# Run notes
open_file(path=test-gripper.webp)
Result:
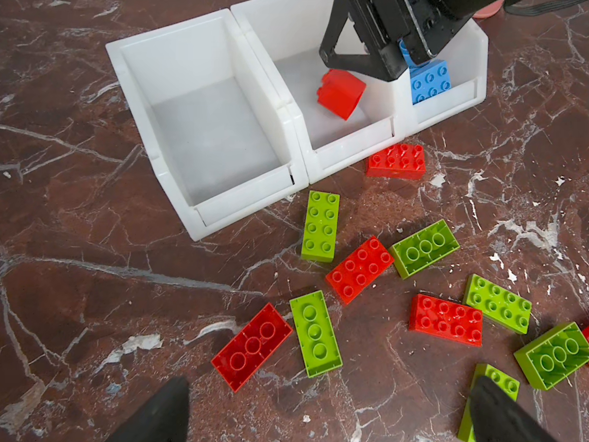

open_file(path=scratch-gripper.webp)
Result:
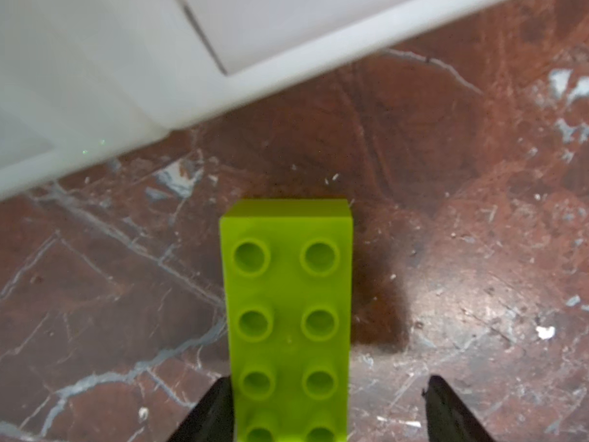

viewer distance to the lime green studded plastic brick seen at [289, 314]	0.083 meters
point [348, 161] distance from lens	0.092 meters
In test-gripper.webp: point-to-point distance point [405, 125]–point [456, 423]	0.273 meters
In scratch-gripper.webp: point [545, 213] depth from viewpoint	0.090 meters
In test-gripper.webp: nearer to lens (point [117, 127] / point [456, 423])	point [456, 423]
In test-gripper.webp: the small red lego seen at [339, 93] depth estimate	0.351 meters
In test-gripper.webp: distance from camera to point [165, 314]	0.315 meters
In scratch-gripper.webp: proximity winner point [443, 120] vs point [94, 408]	point [443, 120]
